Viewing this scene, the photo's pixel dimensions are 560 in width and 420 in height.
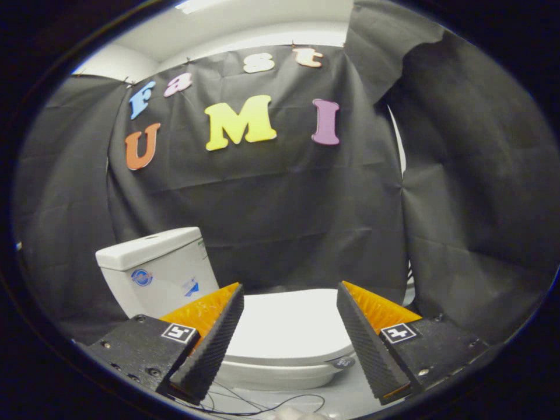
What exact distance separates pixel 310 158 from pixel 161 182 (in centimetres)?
90.9

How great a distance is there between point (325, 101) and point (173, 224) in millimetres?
1221

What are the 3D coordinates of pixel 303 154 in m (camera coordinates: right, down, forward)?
(0.122, -0.338, 0.959)

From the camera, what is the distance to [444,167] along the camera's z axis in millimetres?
499

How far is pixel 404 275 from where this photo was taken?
2.861 ft

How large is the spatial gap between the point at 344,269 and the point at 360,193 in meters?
0.536

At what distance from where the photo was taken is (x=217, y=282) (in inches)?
43.99

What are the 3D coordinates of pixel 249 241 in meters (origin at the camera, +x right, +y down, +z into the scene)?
(-0.175, 0.210, 1.065)

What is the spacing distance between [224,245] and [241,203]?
31.0 cm

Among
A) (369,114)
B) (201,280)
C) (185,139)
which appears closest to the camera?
(201,280)

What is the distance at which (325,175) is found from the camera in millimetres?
991

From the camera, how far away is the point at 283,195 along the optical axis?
101.1cm

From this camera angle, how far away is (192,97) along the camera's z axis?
90.8 centimetres

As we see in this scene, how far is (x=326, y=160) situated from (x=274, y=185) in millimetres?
323

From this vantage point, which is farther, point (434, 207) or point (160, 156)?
point (160, 156)

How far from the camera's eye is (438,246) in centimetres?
58.2

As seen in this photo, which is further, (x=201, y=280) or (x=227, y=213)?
(x=227, y=213)

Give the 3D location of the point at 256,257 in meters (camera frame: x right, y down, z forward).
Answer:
(-0.140, 0.324, 1.084)

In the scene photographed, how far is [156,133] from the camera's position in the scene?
0.941 m

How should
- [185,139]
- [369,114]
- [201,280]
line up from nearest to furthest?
[201,280] → [369,114] → [185,139]

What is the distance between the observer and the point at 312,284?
1091 millimetres

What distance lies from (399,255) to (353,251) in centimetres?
28.7

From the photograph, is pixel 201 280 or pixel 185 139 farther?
pixel 185 139
